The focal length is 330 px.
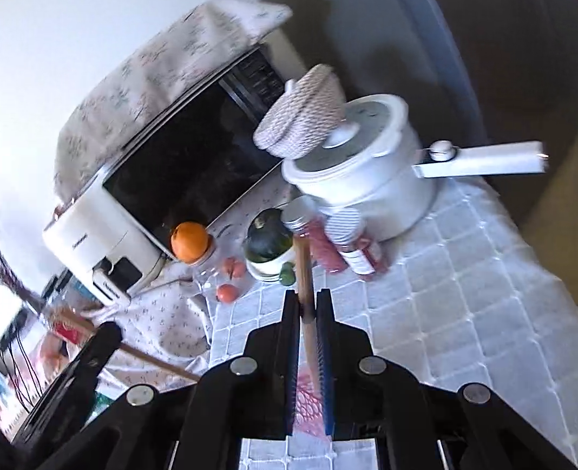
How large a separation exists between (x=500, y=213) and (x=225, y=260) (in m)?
0.585

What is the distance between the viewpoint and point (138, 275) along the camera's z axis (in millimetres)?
786

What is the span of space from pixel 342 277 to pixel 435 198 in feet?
0.726

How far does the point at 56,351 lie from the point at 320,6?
1.261 m

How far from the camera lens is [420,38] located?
0.486 meters

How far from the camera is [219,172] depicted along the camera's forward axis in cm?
71.0

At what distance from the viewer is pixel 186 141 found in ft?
2.149

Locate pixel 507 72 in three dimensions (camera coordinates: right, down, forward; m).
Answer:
(0.435, -0.322, 0.500)

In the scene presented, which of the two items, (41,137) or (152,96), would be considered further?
(41,137)

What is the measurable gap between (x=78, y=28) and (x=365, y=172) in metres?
0.926

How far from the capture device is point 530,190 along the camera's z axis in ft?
2.229

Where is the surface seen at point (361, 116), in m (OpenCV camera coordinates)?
(0.126, -0.207, 0.545)

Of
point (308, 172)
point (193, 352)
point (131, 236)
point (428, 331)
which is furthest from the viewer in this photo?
point (193, 352)

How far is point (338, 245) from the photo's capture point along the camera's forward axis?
49.8cm

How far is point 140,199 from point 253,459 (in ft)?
1.796

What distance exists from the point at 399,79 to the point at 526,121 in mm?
311

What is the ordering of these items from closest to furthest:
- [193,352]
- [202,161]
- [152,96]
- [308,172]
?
[308,172] → [152,96] → [202,161] → [193,352]

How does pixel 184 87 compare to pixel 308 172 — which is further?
pixel 184 87

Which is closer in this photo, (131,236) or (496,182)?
(496,182)

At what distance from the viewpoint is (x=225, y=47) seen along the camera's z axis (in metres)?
0.579

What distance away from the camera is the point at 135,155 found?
623mm

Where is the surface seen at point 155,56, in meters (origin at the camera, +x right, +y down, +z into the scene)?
(-0.265, -0.341, 0.541)

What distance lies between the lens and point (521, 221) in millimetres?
712
